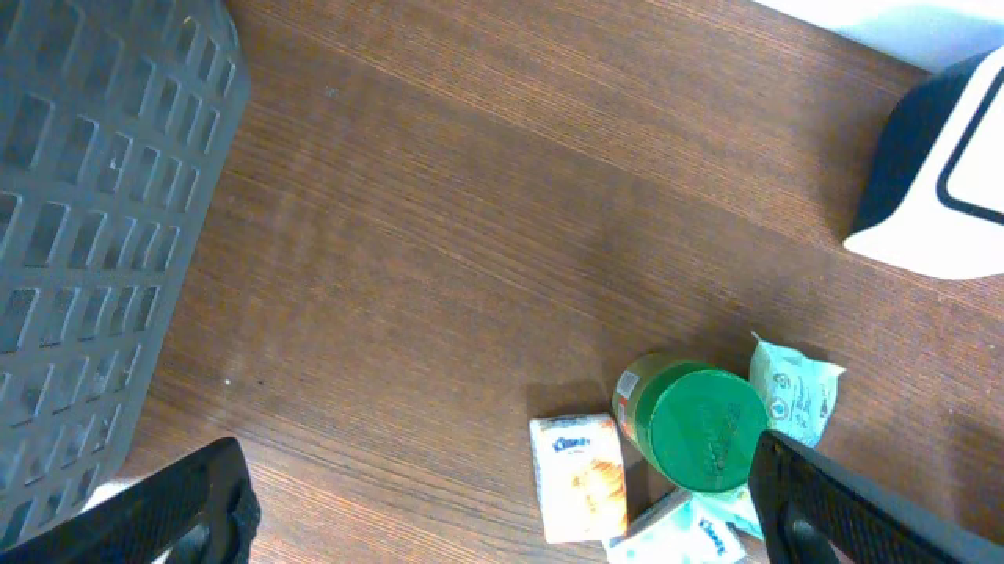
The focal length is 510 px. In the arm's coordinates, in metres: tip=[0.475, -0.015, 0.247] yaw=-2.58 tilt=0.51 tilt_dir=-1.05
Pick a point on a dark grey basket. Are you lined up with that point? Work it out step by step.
Dark grey basket: at (123, 72)
Going straight down, the gripper lands at: (492, 353)
Gap right in the picture ≈ -0.166 m
Gap up in the picture ≈ 0.133 m
Picture right, in the arm's axes = (cos(yaw), sin(yaw)) = (cos(-2.58), sin(-2.58)) = (-0.846, -0.533)
Picture up, in the arm's axes = (-sin(yaw), cos(yaw)) = (0.533, -0.846)
Move = gap right · picture right + gap up · picture up = -0.166 · (-0.846, -0.533) + 0.133 · (0.533, -0.846) = (0.211, -0.024) m
New position = tip + move = (0.475, -0.015) + (0.211, -0.024) = (0.686, -0.039) m
Length of the move = √(0.211² + (-0.024)²) = 0.212 m
Lined up (within 0.02 m)? 0.212 ≥ 0.02, so no
